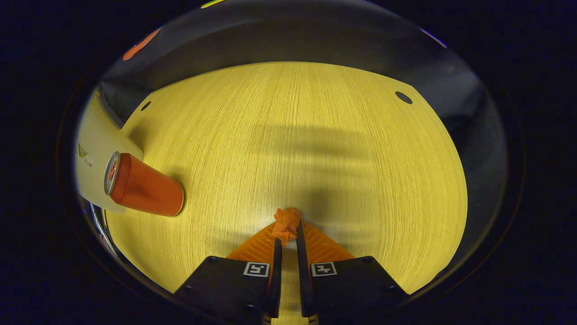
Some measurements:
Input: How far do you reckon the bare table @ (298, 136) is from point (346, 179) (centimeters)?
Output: About 10.1 cm
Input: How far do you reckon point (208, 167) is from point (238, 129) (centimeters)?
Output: About 8.6 cm
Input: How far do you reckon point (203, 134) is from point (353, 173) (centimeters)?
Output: About 26.0 cm
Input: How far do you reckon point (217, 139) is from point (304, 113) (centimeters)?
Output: About 15.6 cm
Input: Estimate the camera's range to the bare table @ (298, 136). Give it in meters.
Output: About 0.212 m
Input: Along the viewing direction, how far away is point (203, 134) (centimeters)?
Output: About 22.2 cm
